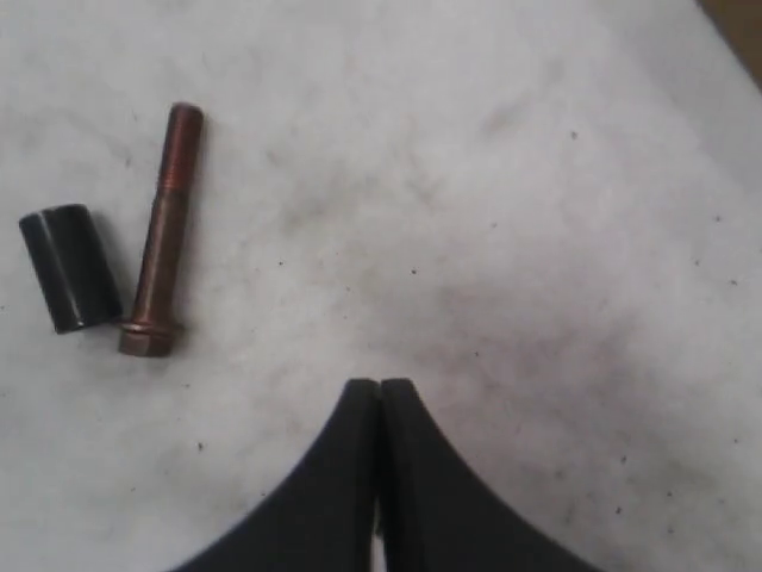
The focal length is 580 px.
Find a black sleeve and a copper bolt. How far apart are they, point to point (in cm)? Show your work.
Black sleeve: at (70, 268), depth ≈ 16.4 cm
Copper bolt: at (161, 228), depth ≈ 17.1 cm
Offset in the image plane ≈ 2.5 cm
Depth offset = 17.1 - 16.4 = 0.7 cm
Distance = √(offset in the image plane² + depth offset²) = √(2.5² + 0.7²) = 2.6 cm
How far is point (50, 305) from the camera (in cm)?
16.5
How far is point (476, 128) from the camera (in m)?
0.184
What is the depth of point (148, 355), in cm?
16.8
